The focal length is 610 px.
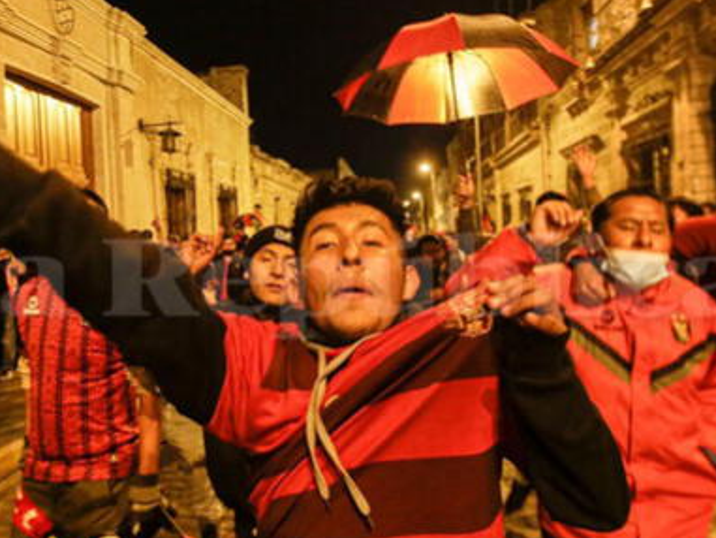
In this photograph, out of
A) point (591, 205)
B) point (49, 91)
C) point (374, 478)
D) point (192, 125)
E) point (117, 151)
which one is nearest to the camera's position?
point (374, 478)

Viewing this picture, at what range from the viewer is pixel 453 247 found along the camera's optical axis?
6.82m

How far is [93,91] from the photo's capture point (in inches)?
530

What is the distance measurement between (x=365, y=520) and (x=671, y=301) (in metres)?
1.95

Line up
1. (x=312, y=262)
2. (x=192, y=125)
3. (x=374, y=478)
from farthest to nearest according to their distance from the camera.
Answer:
1. (x=192, y=125)
2. (x=312, y=262)
3. (x=374, y=478)

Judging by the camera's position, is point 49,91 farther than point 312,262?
Yes

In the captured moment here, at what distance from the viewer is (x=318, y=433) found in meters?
1.44

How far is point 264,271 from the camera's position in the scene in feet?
12.5

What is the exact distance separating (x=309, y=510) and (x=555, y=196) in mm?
1945

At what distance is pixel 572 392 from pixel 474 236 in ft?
13.1

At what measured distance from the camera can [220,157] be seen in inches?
919

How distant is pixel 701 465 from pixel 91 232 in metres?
2.51

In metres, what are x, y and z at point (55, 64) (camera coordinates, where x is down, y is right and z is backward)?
(-4.06, -6.04, -11.94)

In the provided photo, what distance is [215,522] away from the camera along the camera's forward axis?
4.76m

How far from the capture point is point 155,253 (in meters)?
1.32

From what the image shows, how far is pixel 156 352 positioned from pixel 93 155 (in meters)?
13.8

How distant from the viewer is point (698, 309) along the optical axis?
277 centimetres

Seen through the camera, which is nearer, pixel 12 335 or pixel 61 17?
pixel 12 335

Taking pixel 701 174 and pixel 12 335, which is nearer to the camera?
pixel 12 335

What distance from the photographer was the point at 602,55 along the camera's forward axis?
57.6 feet

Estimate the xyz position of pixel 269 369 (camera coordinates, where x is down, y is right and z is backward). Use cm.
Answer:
(26, -23, -154)

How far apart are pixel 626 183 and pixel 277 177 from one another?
2297 centimetres

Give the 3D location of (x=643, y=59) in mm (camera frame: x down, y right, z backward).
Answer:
(-5141, 6982, -15503)
